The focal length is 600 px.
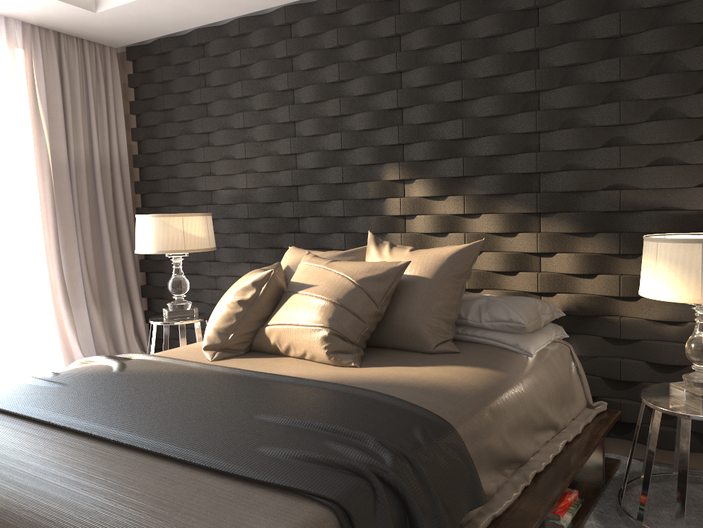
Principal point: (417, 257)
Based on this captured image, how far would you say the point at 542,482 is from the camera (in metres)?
2.13

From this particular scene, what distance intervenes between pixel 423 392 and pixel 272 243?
2206mm

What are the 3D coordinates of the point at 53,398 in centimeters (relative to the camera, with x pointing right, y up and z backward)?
(-123, -47, -204)

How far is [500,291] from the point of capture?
3.13m

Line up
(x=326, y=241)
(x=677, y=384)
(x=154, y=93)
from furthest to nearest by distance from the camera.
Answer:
(x=154, y=93)
(x=326, y=241)
(x=677, y=384)

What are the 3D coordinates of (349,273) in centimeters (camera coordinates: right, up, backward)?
(-29, -7, -253)

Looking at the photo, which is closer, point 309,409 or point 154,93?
point 309,409

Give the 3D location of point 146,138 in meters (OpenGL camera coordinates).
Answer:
(-2.03, 0.89, -4.53)

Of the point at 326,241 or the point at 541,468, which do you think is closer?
the point at 541,468

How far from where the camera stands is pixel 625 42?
276cm

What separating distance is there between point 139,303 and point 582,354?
132 inches

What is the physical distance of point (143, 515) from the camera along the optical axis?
4.53 ft

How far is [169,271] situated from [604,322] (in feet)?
10.4

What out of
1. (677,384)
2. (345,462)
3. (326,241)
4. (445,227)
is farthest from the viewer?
(326,241)

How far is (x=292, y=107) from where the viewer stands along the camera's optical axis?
375cm

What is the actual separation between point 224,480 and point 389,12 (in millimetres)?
2712

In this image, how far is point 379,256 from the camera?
280cm

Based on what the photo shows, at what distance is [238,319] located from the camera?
2.59 m

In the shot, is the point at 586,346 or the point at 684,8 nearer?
the point at 684,8

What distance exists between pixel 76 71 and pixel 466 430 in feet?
13.0

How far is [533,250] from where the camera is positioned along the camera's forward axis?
302 centimetres

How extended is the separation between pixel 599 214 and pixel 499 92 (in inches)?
31.8

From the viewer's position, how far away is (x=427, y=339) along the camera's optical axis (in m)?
2.53
